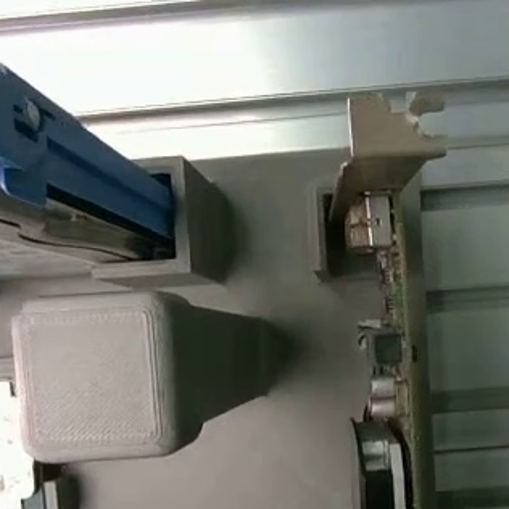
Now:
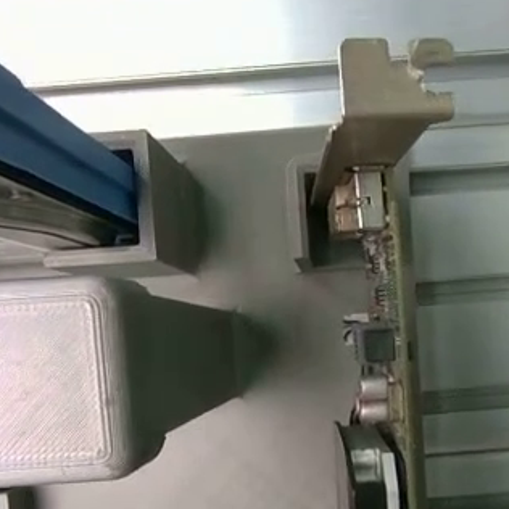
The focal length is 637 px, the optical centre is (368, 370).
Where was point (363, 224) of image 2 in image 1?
[373, 242]
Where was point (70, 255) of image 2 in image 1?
[115, 267]
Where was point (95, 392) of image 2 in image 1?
[149, 385]
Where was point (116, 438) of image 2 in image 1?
[166, 423]
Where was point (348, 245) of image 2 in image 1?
[364, 258]
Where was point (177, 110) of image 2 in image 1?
[209, 134]
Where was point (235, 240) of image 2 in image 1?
[261, 253]
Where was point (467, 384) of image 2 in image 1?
[474, 385]
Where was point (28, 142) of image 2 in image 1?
[86, 175]
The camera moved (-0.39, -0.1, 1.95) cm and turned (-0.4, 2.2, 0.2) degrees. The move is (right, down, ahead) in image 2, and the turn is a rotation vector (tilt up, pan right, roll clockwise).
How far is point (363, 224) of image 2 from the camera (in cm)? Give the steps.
Same point in image 1: (373, 242)
Lens distortion: small
Corrected for the turn = (373, 242) rotated by (0.4, -2.2, -0.2) degrees = (348, 237)
Disparity in x = 348 - 363 = -15 px
Pixels from centre = 348 - 368 = -20 px
Depth = (focal length * move right - pixels from centre * move ahead) / disparity = (637 * (-0.39) - (-20) * 1.95) / (-15) = (-248.43 - (-39)) / (-15) = -209.43 / (-15) = 14.0 cm
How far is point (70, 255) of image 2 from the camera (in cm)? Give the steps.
Same point in image 1: (115, 267)
Lens distortion: small
Corrected for the turn = (115, 267) rotated by (0.4, -2.2, -0.2) degrees = (86, 262)
Disparity in x = 86 - 70 = 16 px
Pixels from centre = 86 - 368 = -282 px
Depth = (focal length * move right - pixels from centre * move ahead) / disparity = (637 * (-0.39) - (-282) * 1.95) / 16 = (-248.43 - (-549.9)) / 16 = 301.47 / 16 = 18.8 cm
